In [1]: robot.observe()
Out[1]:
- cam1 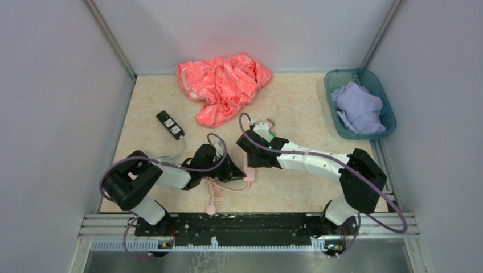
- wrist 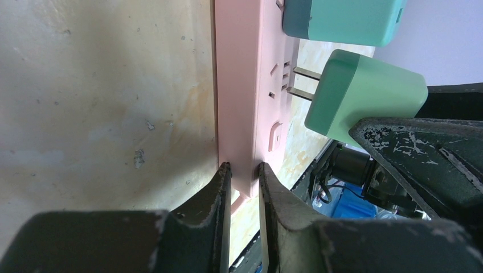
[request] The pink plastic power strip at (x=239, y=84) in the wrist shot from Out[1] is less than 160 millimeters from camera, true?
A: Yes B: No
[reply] A
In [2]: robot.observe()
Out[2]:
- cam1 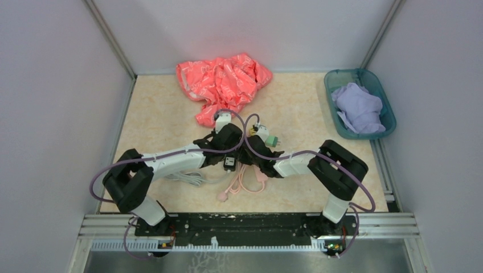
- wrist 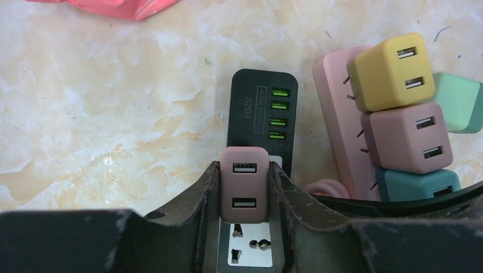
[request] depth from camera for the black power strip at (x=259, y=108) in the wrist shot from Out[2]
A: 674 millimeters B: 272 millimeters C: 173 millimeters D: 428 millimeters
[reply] C
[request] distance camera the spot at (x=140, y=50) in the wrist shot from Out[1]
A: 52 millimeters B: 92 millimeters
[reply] B
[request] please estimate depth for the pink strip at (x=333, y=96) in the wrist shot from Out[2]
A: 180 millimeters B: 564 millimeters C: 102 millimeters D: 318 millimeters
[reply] A
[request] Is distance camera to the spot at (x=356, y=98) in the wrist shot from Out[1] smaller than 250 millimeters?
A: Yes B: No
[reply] A
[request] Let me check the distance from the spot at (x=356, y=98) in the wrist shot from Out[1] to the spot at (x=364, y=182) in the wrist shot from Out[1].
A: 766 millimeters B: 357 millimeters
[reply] B
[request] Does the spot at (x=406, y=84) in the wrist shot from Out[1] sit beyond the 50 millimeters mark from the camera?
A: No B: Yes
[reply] B
